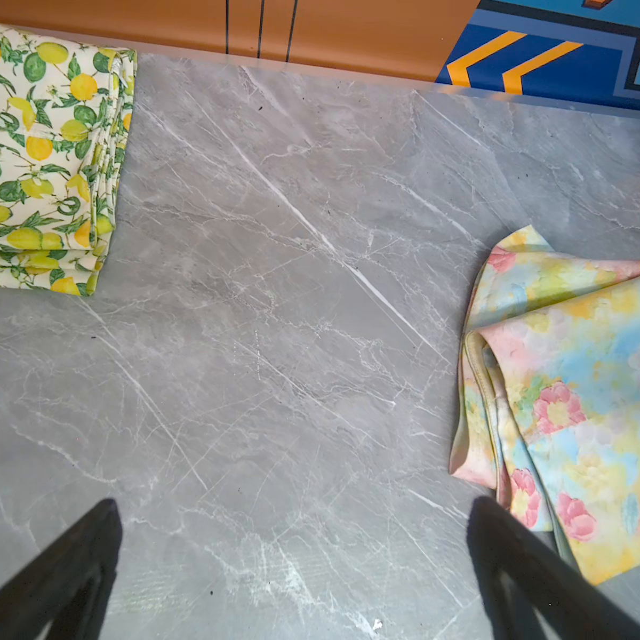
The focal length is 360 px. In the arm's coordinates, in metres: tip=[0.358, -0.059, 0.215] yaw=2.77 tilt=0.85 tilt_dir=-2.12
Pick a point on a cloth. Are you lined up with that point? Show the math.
Cloth: at (572, 434)
Going straight down, the gripper lands at: (250, 479)
Error right in the image ≈ 0.285 m
Error up in the image ≈ 0.032 m
Image right, in the arm's axes = (cos(yaw), sin(yaw)) = (cos(2.77), sin(2.77)) = (-0.932, 0.363)
Image up, in the arm's axes = (-sin(yaw), cos(yaw)) = (-0.363, -0.932)
Move = error right * image right + error up * image up = 0.285 * (-0.932, 0.363) + 0.032 * (-0.363, -0.932) = (-0.277, 0.074) m
Goal = tip + move = (0.358, -0.059) + (-0.277, 0.074) = (0.081, 0.015) m
Length of the move = sqrt((-0.277)^2 + 0.074^2) = 0.287 m
Lined up (within 0.02 m)? 0.287 >= 0.02, so no
